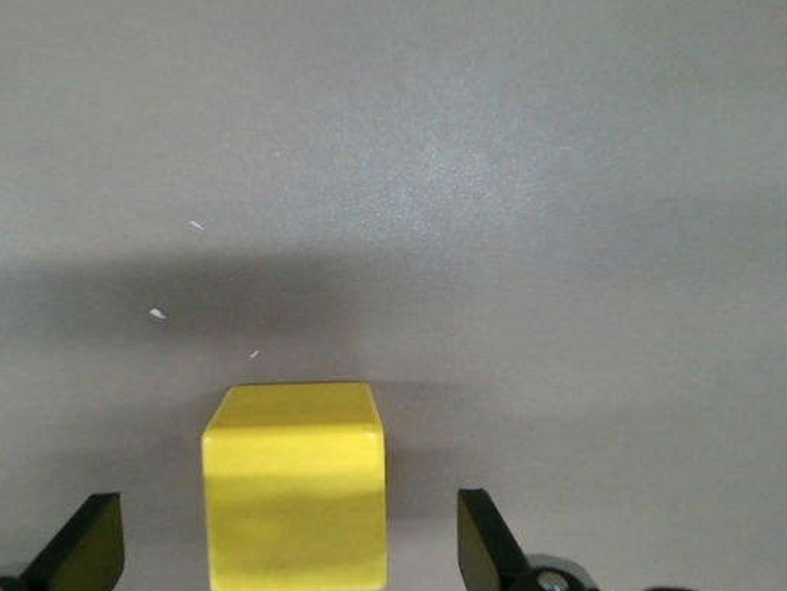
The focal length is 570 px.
The up/down offset of the small bright yellow cube located at (292, 453) from the tool axis, in the gripper frame, is 1.9 cm up.
